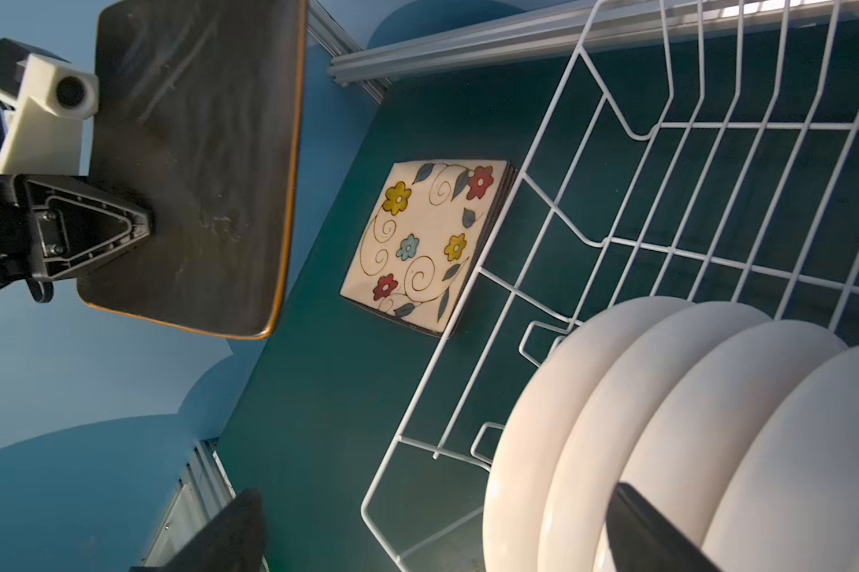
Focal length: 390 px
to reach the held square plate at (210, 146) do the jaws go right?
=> No
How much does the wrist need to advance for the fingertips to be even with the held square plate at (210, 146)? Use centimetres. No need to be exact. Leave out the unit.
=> 18
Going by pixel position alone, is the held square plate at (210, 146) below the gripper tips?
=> No
